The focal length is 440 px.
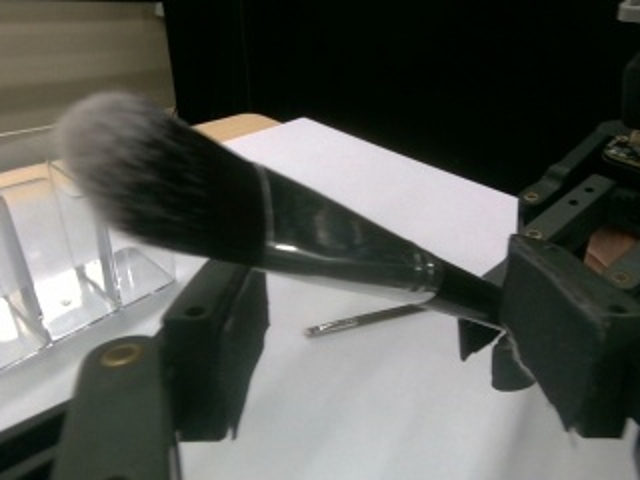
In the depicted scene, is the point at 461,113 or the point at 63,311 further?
the point at 461,113

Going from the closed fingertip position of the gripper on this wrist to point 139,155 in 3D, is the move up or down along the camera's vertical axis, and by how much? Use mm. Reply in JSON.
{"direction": "up", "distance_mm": 16}

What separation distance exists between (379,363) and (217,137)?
0.40m

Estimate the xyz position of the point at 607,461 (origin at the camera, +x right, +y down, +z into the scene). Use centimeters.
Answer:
(15.5, 11.9, 22.4)

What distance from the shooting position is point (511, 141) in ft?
2.93

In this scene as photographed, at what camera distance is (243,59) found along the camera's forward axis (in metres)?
1.28

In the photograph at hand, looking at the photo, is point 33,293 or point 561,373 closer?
point 561,373

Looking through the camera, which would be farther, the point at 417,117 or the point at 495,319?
the point at 417,117

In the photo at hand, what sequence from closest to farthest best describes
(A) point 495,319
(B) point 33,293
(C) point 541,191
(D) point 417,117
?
(A) point 495,319, (C) point 541,191, (B) point 33,293, (D) point 417,117

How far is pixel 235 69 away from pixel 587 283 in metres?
1.34

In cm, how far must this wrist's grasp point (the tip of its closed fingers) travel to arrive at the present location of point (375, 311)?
19.6

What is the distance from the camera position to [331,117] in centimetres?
118.1

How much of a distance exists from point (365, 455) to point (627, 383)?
174mm

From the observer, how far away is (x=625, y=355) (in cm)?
6.4

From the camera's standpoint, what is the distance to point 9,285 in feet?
0.71

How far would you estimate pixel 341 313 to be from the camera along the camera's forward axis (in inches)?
11.73

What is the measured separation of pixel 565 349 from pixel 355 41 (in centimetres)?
109.2

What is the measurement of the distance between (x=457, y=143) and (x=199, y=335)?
998 millimetres

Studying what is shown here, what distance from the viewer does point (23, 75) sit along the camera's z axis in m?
1.27

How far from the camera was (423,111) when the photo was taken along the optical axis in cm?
100.1

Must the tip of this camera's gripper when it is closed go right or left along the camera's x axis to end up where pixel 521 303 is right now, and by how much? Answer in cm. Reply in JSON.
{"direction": "right", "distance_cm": 2.7}

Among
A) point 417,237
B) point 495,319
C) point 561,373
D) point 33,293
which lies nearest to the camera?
point 561,373

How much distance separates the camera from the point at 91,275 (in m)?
0.25

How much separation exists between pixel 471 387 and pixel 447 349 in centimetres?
3.0

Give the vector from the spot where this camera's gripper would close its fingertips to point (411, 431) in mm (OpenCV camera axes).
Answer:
(33, 94, 116)

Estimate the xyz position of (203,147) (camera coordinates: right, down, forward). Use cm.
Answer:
(-1.4, -1.1, 5.2)

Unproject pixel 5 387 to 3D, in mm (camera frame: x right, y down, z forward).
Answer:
(-158, 74, 226)
